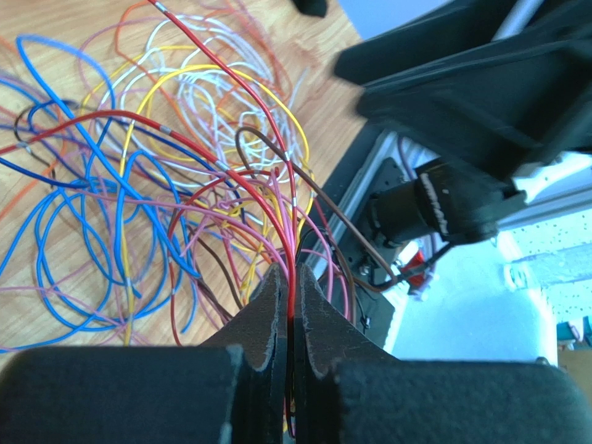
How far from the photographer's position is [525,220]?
2.307 ft

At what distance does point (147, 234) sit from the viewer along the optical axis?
27.0 cm

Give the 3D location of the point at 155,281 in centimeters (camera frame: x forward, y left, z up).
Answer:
(26.5, 9.4, -4.0)

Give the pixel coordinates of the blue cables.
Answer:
(87, 234)

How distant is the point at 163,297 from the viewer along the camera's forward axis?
0.872 feet

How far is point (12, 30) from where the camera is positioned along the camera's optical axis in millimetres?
247

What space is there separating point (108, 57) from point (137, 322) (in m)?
0.191

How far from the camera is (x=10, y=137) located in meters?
0.229

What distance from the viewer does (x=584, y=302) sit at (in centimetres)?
218.5

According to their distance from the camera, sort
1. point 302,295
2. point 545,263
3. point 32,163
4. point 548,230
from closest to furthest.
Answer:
point 302,295 → point 32,163 → point 545,263 → point 548,230

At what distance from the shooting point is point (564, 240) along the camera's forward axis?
209.5 cm

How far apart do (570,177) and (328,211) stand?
0.468 metres

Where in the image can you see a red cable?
(252, 187)

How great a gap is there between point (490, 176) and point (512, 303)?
2.014 feet

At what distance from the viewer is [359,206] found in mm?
447

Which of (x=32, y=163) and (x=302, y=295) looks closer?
(x=302, y=295)

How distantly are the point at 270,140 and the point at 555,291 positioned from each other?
2432 mm

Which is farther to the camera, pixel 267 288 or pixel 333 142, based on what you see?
pixel 333 142

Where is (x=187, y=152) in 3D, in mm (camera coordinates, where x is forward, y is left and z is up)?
(309, 84, 54)
